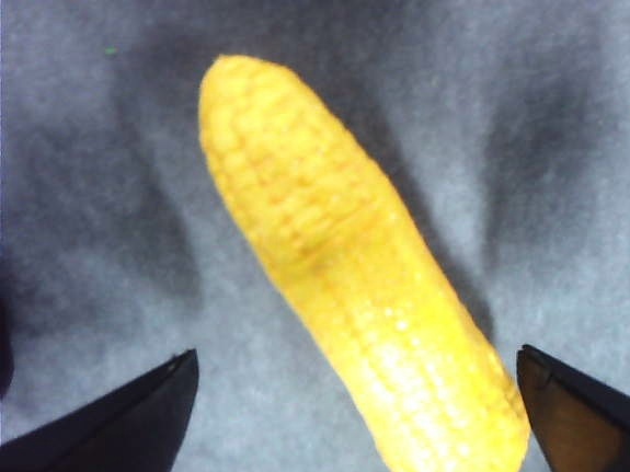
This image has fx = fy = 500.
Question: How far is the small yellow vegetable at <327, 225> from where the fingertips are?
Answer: 40 mm.

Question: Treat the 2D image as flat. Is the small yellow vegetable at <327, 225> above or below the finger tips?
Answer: Above.

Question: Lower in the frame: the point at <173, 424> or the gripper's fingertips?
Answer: The point at <173, 424>.

